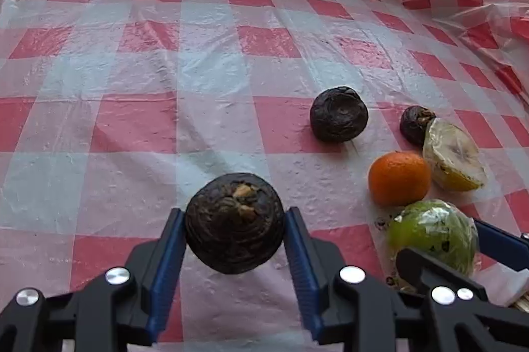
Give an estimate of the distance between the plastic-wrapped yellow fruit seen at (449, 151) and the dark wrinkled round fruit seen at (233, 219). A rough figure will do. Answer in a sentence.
The distance separating the plastic-wrapped yellow fruit seen at (449, 151) and the dark wrinkled round fruit seen at (233, 219) is roughly 174 mm.

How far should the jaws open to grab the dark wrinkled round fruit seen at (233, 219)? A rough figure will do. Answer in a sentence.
From the image, the width of the dark wrinkled round fruit seen at (233, 219) is estimated at 38 mm.

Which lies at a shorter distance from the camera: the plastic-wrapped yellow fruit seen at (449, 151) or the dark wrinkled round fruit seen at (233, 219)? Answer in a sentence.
Of the plastic-wrapped yellow fruit seen at (449, 151) and the dark wrinkled round fruit seen at (233, 219), nearest the camera position is the dark wrinkled round fruit.

